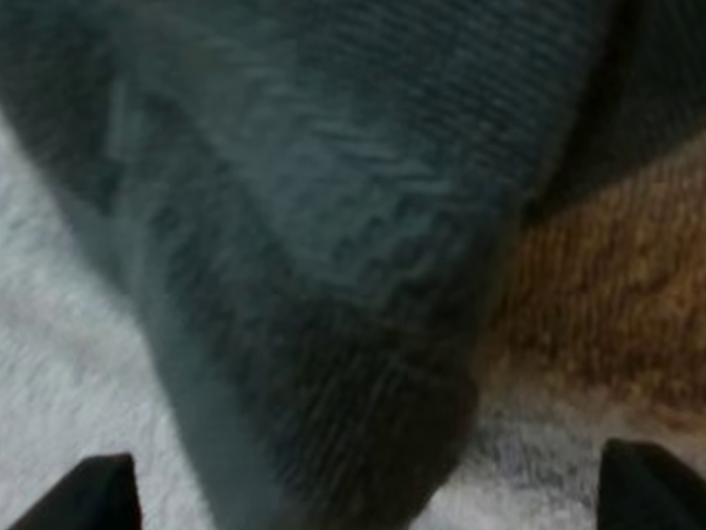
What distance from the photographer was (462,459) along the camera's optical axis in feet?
0.78

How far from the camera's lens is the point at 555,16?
13.3 centimetres

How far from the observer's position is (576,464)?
0.23m

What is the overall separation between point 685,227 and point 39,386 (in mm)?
157

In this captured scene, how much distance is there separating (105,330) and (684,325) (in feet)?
0.44

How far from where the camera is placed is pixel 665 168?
21.9 cm

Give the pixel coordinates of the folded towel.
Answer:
[314,286]

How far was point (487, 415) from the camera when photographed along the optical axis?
23.4cm

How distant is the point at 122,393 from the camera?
0.26 metres

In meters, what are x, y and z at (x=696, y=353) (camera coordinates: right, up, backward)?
(0.070, -0.018, -0.222)

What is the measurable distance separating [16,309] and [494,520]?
12.7cm

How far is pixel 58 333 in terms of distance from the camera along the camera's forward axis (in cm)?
26.0

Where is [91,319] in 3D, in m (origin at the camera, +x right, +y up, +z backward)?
(-0.064, -0.013, -0.257)

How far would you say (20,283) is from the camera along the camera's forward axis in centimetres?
26.1

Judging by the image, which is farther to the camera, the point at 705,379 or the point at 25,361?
the point at 25,361
